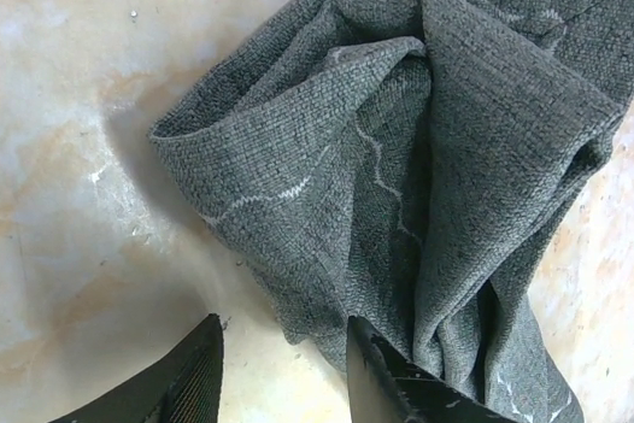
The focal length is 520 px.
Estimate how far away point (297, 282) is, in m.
0.130
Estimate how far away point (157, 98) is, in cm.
12.7
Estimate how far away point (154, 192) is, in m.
0.132
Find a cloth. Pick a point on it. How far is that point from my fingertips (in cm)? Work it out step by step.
Where the fingertips would meet: at (284, 330), depth ≈ 14.9 cm
Cloth: at (383, 147), depth ≈ 13.4 cm
Forward = object depth - fingertip depth = 13.4 - 14.9 = -1.5 cm
Right of the fingertips ≈ 2.6 cm
Down from the fingertips ≈ -4.9 cm
Total distance = √(forward² + right² + down²) = √((-1.5)² + 2.6² + (-4.9)²) = 5.7 cm
